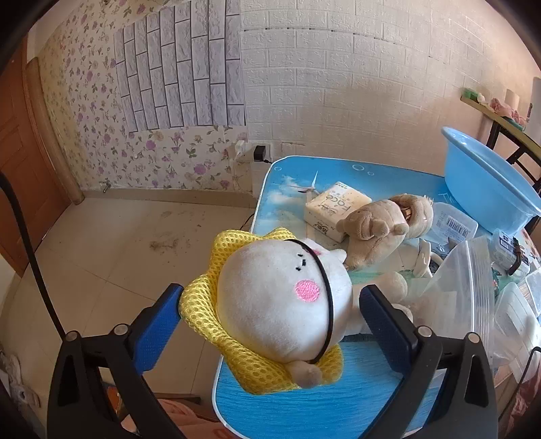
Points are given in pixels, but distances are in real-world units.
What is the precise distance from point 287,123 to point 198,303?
78.0 cm

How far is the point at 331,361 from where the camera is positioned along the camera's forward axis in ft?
0.256

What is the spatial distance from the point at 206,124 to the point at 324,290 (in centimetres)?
88.3

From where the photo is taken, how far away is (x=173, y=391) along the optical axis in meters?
0.483

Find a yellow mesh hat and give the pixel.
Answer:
(203, 304)

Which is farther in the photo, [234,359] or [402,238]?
[402,238]

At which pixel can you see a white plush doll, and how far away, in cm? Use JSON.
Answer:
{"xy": [277, 297], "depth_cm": 8.4}

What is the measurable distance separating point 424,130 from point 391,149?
18.2 cm

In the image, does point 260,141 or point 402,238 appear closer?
point 402,238

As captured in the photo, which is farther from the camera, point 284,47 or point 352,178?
point 284,47

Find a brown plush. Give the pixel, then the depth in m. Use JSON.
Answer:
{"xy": [382, 230], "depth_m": 0.142}

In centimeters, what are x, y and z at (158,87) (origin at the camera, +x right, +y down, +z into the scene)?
(-49.7, -60.1, 65.6)

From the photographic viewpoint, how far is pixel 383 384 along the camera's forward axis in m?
0.095

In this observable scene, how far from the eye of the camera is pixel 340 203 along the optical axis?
20.0 cm

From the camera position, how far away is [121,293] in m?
0.715

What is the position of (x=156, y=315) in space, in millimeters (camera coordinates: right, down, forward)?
(-50, 39, 73)

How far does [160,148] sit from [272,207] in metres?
0.942

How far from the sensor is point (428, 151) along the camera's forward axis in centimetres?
66.4

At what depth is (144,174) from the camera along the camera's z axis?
1018mm

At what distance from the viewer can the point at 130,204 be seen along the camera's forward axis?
44.56 inches

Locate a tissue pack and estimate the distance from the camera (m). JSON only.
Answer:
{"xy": [335, 209], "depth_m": 0.194}
